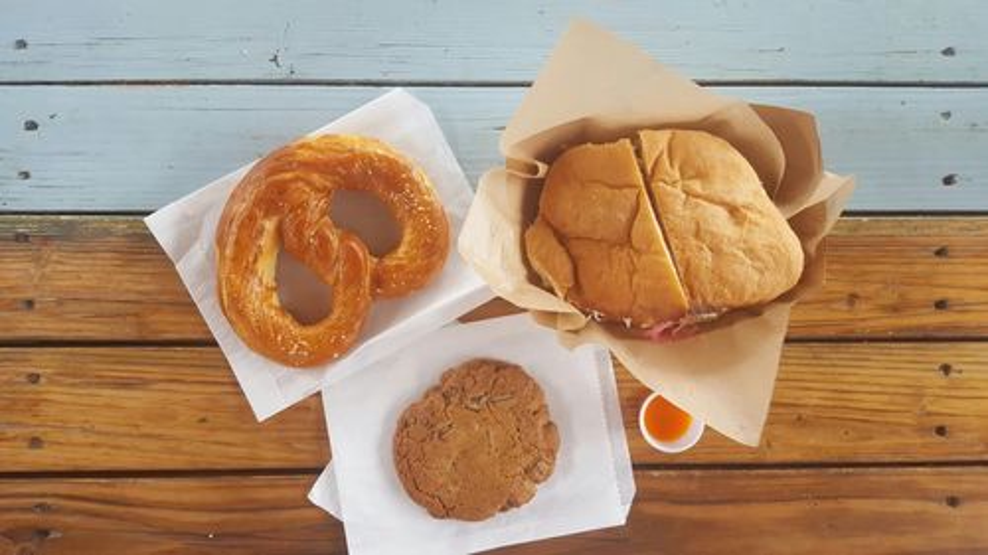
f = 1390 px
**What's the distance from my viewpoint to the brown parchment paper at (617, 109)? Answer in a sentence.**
Seen from the camera, the brown parchment paper at (617, 109) lies at a depth of 88.4 cm.

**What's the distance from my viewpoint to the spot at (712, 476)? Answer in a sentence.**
Seen from the camera, the spot at (712, 476) lies at a depth of 99.9 cm.

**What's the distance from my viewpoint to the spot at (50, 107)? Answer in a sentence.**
Seen from the camera, the spot at (50, 107) lies at a depth of 101.5 cm.

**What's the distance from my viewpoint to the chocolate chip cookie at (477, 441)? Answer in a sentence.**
Seen from the camera, the chocolate chip cookie at (477, 441) lies at a depth of 98.7 cm.

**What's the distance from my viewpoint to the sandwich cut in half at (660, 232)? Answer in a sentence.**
Seen from the camera, the sandwich cut in half at (660, 232) lies at a depth of 85.1 cm.

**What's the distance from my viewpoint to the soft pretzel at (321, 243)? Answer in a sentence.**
Seen from the camera, the soft pretzel at (321, 243) lies at a depth of 94.9 cm.

